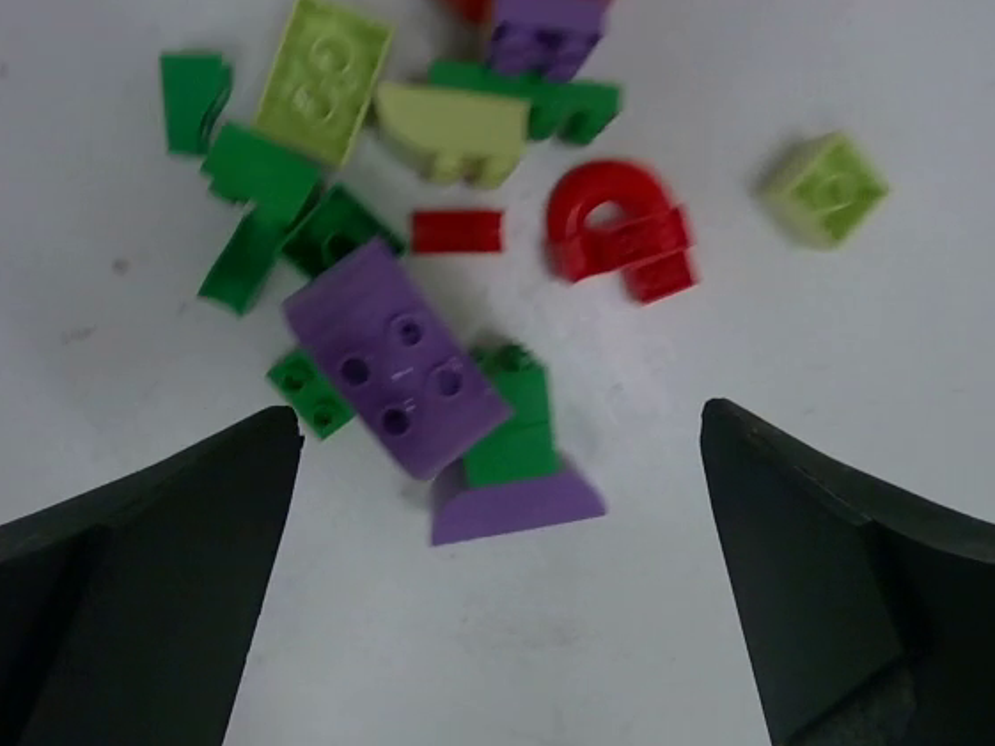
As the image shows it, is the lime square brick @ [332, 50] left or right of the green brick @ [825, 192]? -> left
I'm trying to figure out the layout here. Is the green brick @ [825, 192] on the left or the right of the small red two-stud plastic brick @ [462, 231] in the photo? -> right
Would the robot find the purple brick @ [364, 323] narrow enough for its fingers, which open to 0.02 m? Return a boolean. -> False
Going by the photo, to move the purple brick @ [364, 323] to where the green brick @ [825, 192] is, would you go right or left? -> right
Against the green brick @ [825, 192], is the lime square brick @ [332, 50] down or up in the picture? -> up
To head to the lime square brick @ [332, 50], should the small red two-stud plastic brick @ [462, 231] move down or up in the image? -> up
